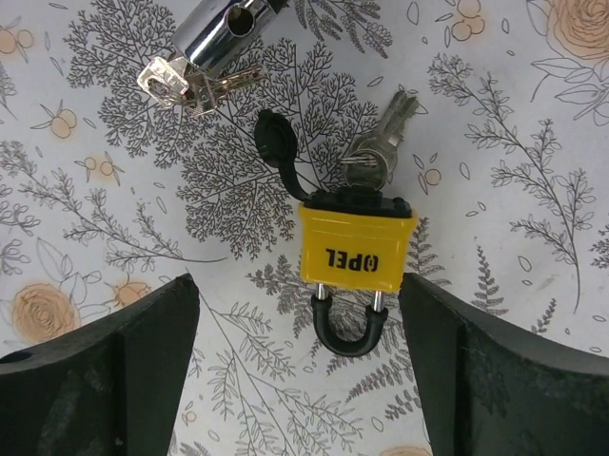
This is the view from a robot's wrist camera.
Does the end effector have to travel left to line up with the small brass padlock? Reply YES or NO.
NO
Need the left-right offset of the key at column 368, row 161 wrt the fingertips. Tell me briefly.
Looks like 29 mm to the right.
How far should I advance the hand so its fingertips are level with the key at column 368, row 161? Tell me briefly.
52 mm from the fingertips.
What's the z-distance of the small brass padlock from the camera? Tell me briefly.
About 165 mm.
